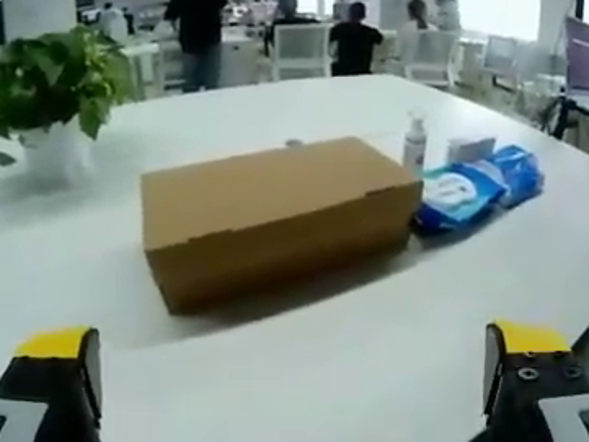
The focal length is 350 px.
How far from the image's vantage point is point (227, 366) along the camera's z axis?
283mm

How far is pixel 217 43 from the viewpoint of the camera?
8.513 feet

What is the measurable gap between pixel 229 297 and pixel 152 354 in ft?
0.326

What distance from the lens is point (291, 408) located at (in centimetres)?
24.9

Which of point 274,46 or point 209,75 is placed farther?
point 209,75

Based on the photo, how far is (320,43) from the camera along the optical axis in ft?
8.613

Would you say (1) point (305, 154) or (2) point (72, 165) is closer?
(1) point (305, 154)

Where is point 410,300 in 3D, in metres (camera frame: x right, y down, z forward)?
(0.120, 0.086, 0.341)

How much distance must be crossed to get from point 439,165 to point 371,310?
0.385 meters

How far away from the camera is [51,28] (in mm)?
3665

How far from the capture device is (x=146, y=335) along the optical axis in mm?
305

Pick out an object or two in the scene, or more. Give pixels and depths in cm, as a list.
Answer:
- brown cardboard shoe box [279, 216]: 31.7 cm
- white table [250, 377]: 27.3 cm
- potted plant [49, 100]: 43.4 cm

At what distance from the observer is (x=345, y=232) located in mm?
355

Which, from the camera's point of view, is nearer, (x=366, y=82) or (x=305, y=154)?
(x=305, y=154)

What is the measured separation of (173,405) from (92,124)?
442mm

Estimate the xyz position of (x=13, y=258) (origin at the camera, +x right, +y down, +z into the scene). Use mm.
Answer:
(-405, 70, 377)

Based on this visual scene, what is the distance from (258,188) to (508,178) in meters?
0.398

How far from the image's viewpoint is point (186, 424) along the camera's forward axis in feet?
0.760
